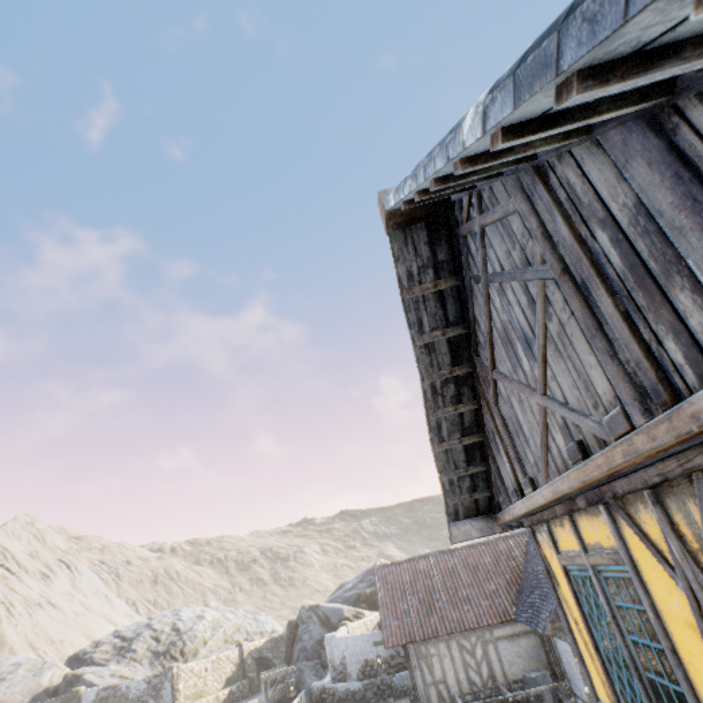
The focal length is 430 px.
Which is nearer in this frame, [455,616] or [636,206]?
[636,206]

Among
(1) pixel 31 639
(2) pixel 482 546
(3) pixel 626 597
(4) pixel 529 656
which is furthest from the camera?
(1) pixel 31 639

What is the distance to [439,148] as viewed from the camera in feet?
6.72

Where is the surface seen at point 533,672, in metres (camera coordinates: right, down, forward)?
(6.84, 12.08, 15.89)

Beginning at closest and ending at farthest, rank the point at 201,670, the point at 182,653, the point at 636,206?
the point at 636,206 → the point at 201,670 → the point at 182,653

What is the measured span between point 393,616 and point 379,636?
596 cm

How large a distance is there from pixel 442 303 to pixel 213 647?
1628 inches

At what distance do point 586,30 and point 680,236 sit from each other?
1045 mm

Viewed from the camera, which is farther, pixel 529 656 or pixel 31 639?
pixel 31 639

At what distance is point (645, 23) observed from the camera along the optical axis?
853 mm

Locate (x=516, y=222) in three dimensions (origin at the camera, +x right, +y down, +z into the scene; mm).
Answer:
(1125, -873, 3036)

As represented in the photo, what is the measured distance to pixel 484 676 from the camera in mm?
16429

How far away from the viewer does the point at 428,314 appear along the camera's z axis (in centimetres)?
476

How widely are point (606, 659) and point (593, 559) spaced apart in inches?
46.9

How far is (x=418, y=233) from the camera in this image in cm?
444

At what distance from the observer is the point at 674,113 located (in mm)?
1587

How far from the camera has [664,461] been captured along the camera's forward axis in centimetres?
242

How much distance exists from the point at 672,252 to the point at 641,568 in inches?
95.0

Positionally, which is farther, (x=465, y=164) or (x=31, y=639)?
(x=31, y=639)

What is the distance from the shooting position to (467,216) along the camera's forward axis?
3.95m

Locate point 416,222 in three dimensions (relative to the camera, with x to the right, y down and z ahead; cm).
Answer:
(65, -127, 438)

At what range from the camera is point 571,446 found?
291cm

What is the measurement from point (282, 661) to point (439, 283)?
3961 centimetres
